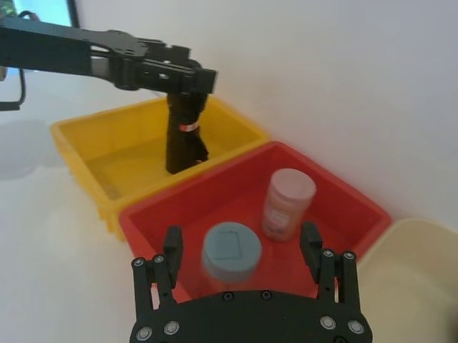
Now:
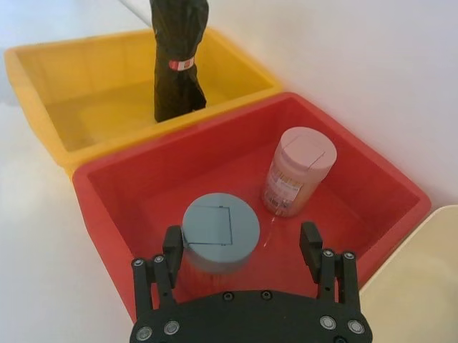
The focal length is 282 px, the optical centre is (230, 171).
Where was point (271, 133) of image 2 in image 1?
[263, 175]
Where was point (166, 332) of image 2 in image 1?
on the gripper
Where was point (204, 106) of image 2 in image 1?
[207, 158]
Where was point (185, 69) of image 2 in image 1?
[192, 130]
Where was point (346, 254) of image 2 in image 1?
on the gripper
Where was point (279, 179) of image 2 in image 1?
[273, 210]
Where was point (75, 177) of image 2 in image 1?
[120, 219]
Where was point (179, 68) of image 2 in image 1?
[187, 129]
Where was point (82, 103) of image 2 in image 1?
[105, 160]
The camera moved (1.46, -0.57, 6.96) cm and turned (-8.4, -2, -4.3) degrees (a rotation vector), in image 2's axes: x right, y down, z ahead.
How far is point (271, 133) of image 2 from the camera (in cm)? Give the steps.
Match in image 1: (263, 175)
Lens distortion: small
With the camera's turn undone = (263, 175) rotated by (8.4, 2, 4.3) degrees = (275, 136)
Shift in x = 275 - 271 = 4 px, too small to triangulate
Depth: about 32.7 cm
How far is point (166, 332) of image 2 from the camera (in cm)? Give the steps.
Match in image 1: it moves with the camera, so can't triangulate
Depth: about 9.9 cm
